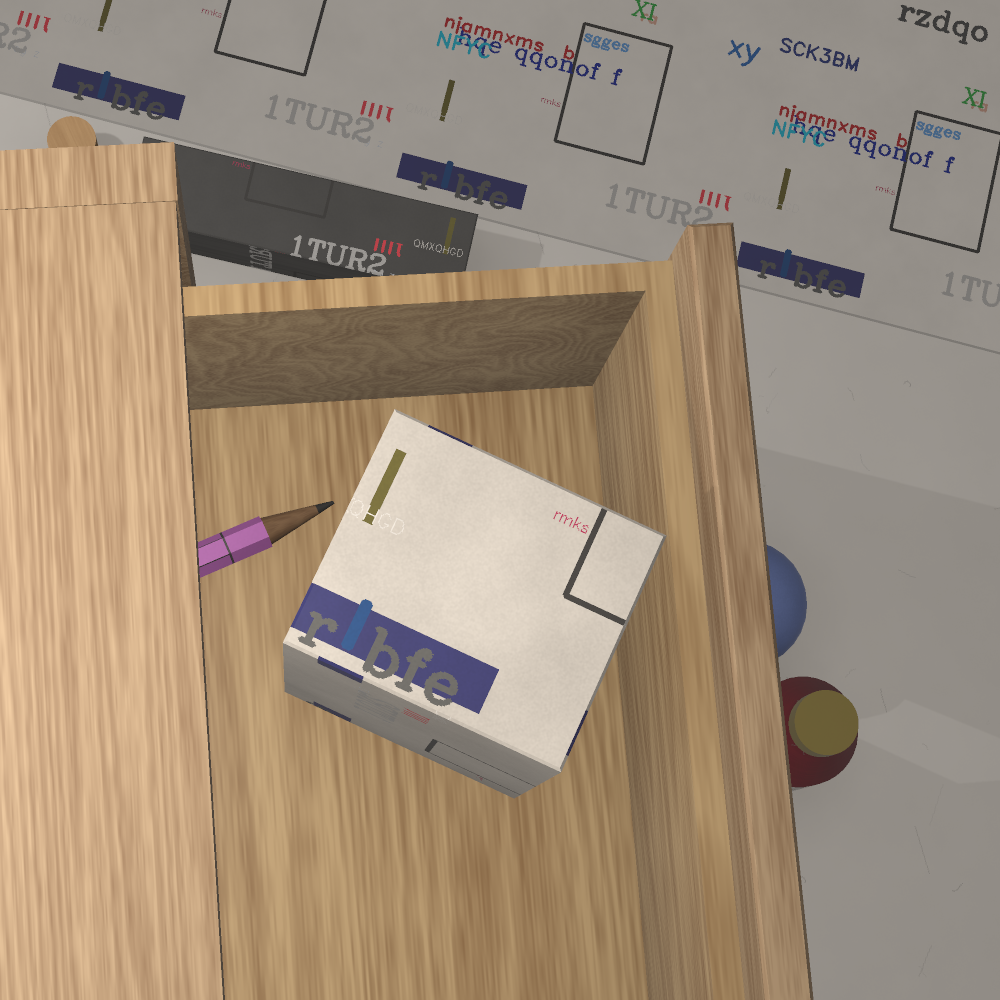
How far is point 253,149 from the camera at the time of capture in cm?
213.9

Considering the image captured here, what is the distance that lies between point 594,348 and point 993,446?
619 mm

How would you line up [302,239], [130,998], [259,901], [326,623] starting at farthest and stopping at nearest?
[302,239] > [259,901] > [326,623] > [130,998]

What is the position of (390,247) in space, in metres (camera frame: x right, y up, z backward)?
(-0.057, 0.131, -1.191)

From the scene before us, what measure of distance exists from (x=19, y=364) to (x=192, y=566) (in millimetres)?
65

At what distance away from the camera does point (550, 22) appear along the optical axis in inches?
86.12

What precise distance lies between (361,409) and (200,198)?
0.50 m

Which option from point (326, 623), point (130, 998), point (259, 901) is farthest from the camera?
point (259, 901)

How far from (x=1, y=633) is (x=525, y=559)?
0.13m

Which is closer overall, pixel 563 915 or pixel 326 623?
pixel 326 623

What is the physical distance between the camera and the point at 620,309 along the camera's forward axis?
631 millimetres

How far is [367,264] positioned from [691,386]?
0.61 m

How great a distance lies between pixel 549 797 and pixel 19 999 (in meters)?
0.21

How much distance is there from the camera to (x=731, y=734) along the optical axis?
1.892 feet

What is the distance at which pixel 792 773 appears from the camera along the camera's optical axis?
1.08 m

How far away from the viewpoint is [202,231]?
3.882 ft

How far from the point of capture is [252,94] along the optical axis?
7.048 ft

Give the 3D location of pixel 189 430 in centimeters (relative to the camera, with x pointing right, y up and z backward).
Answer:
(-7.5, 1.7, -55.3)

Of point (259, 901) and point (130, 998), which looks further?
point (259, 901)

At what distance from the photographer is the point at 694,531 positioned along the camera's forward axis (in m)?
0.60

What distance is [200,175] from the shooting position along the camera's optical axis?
1189 mm

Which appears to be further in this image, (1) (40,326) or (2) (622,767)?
(2) (622,767)

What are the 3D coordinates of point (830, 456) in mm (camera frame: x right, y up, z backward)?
(178, 23, -1234)
